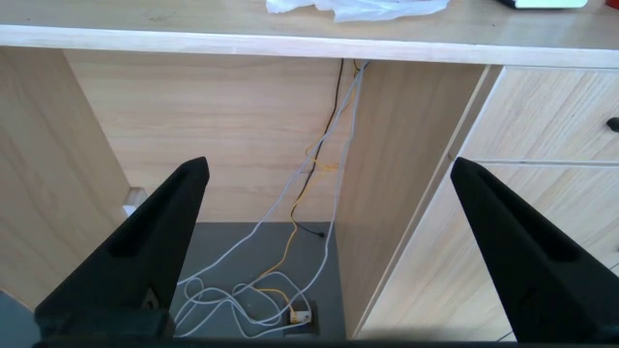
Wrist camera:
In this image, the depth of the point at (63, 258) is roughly 782 mm.
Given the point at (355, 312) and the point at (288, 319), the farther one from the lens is the point at (288, 319).
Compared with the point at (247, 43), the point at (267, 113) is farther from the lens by 637 mm.
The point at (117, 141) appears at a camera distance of 959 mm.
